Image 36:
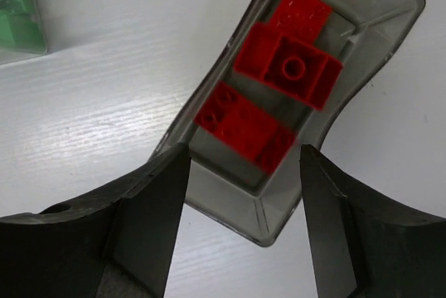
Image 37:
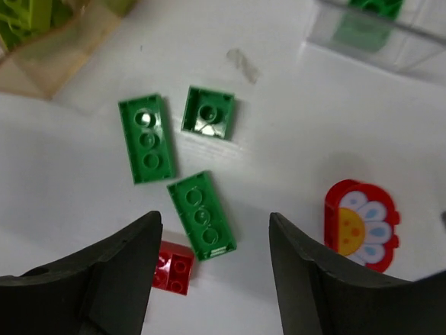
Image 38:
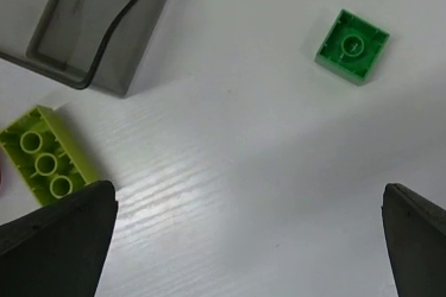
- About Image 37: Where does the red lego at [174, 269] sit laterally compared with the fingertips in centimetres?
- Left: 3.3 cm
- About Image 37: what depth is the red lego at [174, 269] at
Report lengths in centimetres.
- 22.3 cm
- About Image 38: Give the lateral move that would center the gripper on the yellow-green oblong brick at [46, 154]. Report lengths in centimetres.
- Left: 12.1 cm
